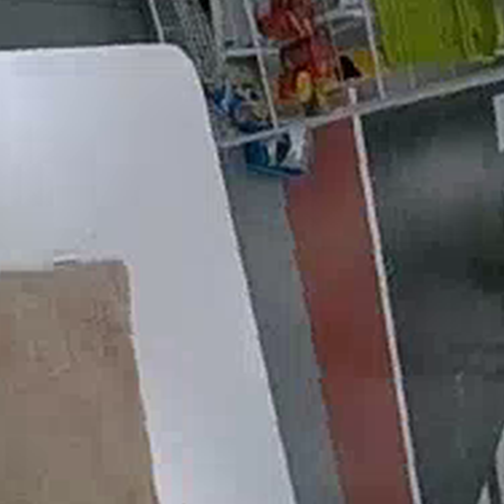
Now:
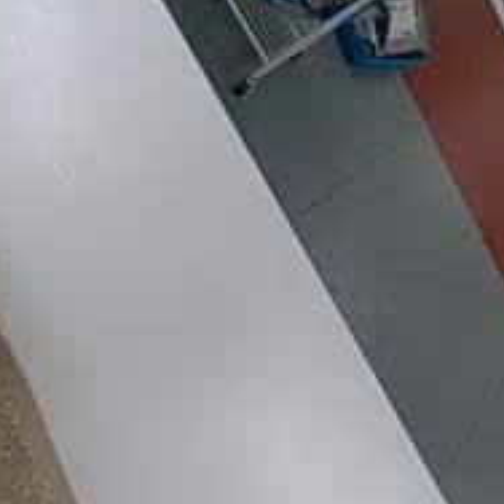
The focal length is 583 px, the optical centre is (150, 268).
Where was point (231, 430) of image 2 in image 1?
[216, 411]
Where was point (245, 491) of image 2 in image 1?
[216, 444]
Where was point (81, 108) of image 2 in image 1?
[188, 232]
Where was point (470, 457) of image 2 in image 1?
out of view
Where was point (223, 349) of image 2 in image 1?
[220, 369]
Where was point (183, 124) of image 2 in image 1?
[224, 248]
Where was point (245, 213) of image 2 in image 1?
[240, 300]
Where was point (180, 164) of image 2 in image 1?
[220, 269]
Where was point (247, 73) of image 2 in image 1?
hidden
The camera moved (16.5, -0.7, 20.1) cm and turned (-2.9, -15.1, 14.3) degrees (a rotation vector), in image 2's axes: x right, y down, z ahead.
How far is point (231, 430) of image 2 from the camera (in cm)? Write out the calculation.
Match in image 1: (216, 411)
Lens distortion: small
Without the rotation = (216, 411) rotated by (2.9, 15.1, -14.3) degrees = (410, 348)
Shift in x = 410 - 231 = 179 px
Pixels from centre = 410 - 150 = 260 px
Depth = (focal length × move right - pixels from centre × move ahead) / shift = (583 × 16.5 - 260 × 20.1) / 179 = (9619.5 - 5226) / 179 = 4393.5 / 179 = 24.5 cm
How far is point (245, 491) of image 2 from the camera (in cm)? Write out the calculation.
Match in image 1: (216, 444)
Lens distortion: small
Without the rotation = (216, 444) rotated by (2.9, 15.1, -14.3) degrees = (419, 382)
Shift in x = 419 - 245 = 174 px
Pixels from centre = 419 - 150 = 269 px
Depth = (focal length × move right - pixels from centre × move ahead) / shift = (583 × 16.5 - 269 × 20.1) / 174 = (9619.5 - 5406.9) / 174 = 4212.6 / 174 = 24.2 cm
